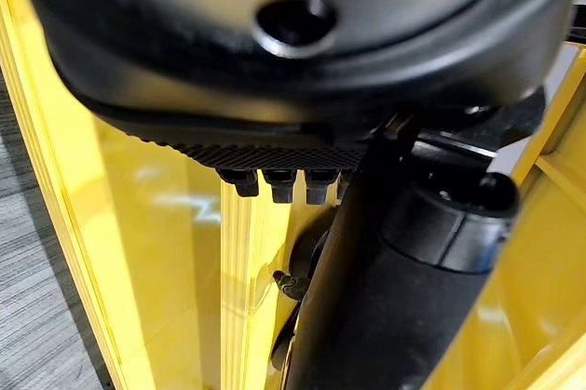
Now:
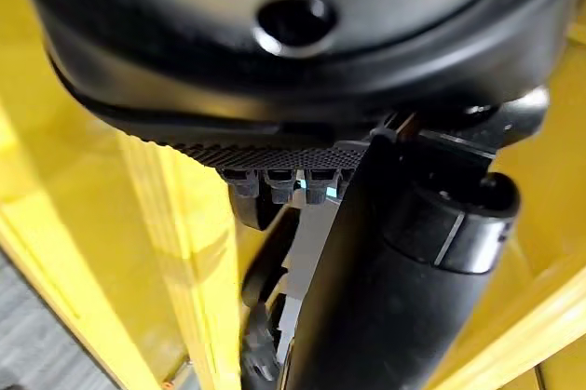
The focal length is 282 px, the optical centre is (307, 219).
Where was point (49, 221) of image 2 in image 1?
[117, 275]
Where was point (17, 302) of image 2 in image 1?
[66, 344]
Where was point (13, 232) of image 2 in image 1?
[87, 282]
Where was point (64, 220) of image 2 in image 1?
[128, 274]
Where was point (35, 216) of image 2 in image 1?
[108, 270]
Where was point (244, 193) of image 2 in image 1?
on the gripper
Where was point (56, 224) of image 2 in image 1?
[121, 278]
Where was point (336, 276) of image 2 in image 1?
on the gripper
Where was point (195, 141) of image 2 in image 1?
on the gripper
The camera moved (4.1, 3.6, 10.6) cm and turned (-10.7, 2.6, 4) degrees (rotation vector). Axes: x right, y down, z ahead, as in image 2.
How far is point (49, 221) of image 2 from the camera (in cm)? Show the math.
Match in image 1: (117, 275)
Lens distortion: small
With the camera's turn undone = (117, 275) rotated by (10.7, -2.6, -4) degrees = (105, 236)
Disparity in x = 105 - 49 = 56 px
Pixels from centre = 105 - 307 = -202 px
Depth = (focal length * move right - pixels from centre * move ahead) / disparity = (282 * 4.1 - (-202) * 10.6) / 56 = (1156.2 - (-2141.2)) / 56 = 3297.4 / 56 = 58.9 cm
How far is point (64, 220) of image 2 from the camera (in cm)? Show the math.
Match in image 1: (128, 274)
Lens distortion: small
With the camera's turn undone = (128, 274) rotated by (10.7, -2.6, -4) degrees = (116, 234)
Disparity in x = 116 - 64 = 52 px
Pixels from centre = 116 - 307 = -191 px
Depth = (focal length * move right - pixels from centre * move ahead) / disparity = (282 * 4.1 - (-191) * 10.6) / 52 = (1156.2 - (-2024.6)) / 52 = 3180.8 / 52 = 61.2 cm
